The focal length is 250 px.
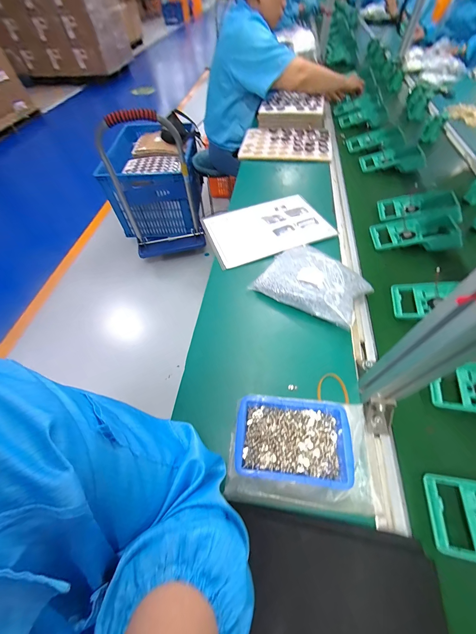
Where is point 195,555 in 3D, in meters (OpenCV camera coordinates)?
(-0.031, 0.174, 0.179)

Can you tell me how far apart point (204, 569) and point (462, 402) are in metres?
0.424

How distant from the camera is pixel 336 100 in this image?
1132 mm

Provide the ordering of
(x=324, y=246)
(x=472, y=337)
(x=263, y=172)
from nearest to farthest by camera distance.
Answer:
1. (x=472, y=337)
2. (x=324, y=246)
3. (x=263, y=172)

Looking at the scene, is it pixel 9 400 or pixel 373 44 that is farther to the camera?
pixel 373 44

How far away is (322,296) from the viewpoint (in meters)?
0.468

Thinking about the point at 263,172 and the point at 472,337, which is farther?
the point at 263,172

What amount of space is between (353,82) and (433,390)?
1289 mm

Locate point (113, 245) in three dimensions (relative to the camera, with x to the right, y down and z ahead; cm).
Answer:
(-86.6, -50.1, 171.5)

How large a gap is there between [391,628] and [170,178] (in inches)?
58.95

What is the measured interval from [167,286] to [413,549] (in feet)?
5.639

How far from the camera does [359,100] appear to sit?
3.497 feet

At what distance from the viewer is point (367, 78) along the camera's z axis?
1.182 m

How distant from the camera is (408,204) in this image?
0.659 meters

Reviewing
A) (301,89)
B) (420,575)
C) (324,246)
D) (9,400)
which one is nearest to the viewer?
(9,400)

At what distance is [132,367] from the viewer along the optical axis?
1.836 metres

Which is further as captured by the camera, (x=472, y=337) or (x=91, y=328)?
(x=91, y=328)

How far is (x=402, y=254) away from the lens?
0.605 meters

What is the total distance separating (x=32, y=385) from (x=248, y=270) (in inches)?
18.16

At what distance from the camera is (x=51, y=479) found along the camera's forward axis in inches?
6.26

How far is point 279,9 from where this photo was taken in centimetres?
100.7

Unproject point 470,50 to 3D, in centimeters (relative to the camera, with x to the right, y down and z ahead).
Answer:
(135.5, -155.5, 142.9)

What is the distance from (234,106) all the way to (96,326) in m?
1.682
